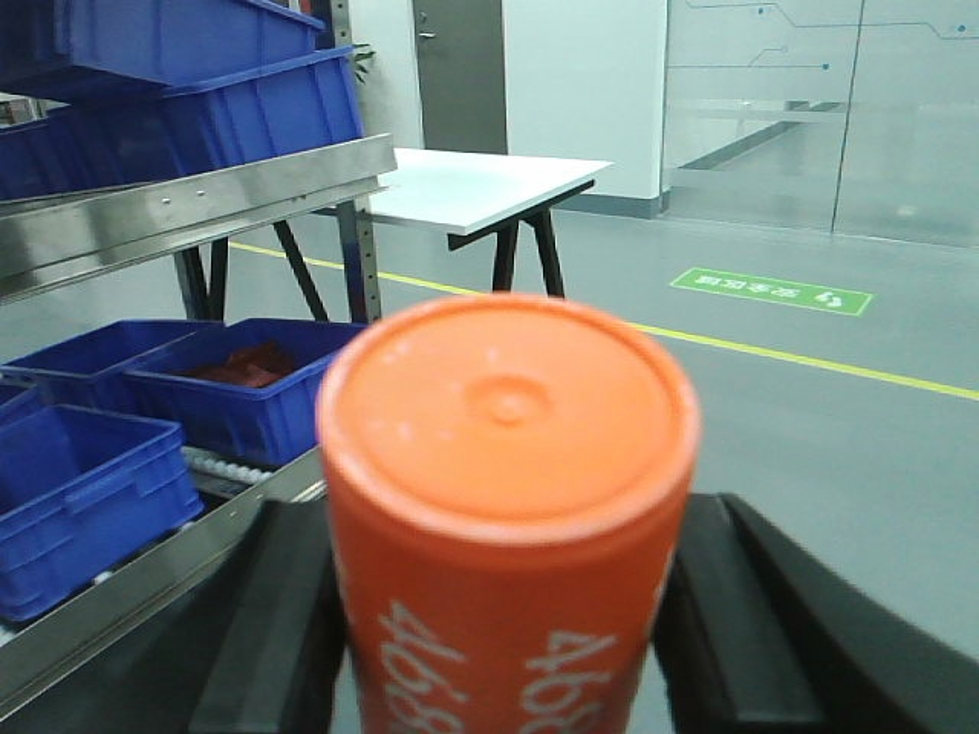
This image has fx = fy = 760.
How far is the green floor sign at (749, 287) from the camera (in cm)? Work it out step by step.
Real size ≈ 69.4 cm
Edges: (677, 276), (866, 305)
Size in pixels = √((866 − 677)² + (305 − 276)²) = 191 px
Distance = focal length × real size ÷ size in pixels = 760 × 69.4 ÷ 191 = 276.1 cm
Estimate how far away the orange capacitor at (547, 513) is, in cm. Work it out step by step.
Real size ≈ 3.8 cm
Edges: (329, 513), (683, 513)
Size in pixels = 683 − 329 = 354 px
Distance = focal length × real size ÷ size in pixels = 760 × 3.8 ÷ 354 = 8.2 cm
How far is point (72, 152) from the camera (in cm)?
135.0
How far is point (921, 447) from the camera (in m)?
1.87
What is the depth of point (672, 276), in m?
3.09
